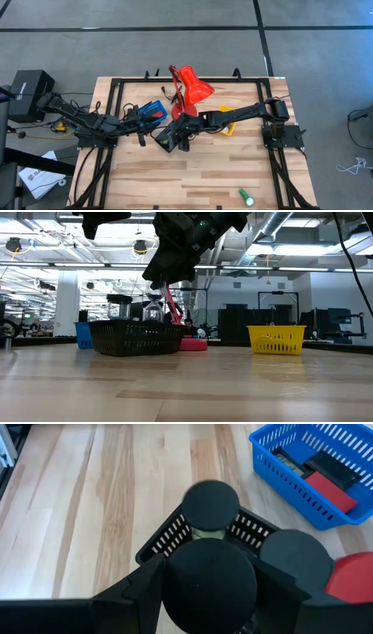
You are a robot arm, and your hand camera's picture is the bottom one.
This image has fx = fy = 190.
Would you say the surface at (298, 565) lies more than 50 millimetres from where the camera is? Answer: yes
the surface at (198, 477) vs the surface at (248, 580), which is further away Answer: the surface at (198, 477)
Depth to the black disc at (210, 581), please. Measure in millimetres. Roughly is fine. Write numbers in words. Answer: eighty-three millimetres
What's the range from the camera to the surface at (275, 616), in millimetres? Roughly is fine. Write numbers in words. Answer: seventy-two millimetres
How far off is the black tray at (169, 534) from whoever took this picture, in millimetres? Roughly is fine. Write numbers in words. Answer: two hundred eleven millimetres
Estimate how far the black disc at (210, 581) lies from the black tray at (169, 534) in the physical scene. Measure in millimetres. Roughly is fine. Write numbers in words. Answer: one hundred thirty-three millimetres
please estimate depth for the surface at (108, 607)
Measure in millimetres. Roughly is fine. Write numbers in words. Answer: forty-three millimetres
Determine the distance from the surface at (298, 565) to the surface at (108, 607). Measure in millimetres. Roughly is fine. Write numbers in words. Answer: one hundred twenty-three millimetres
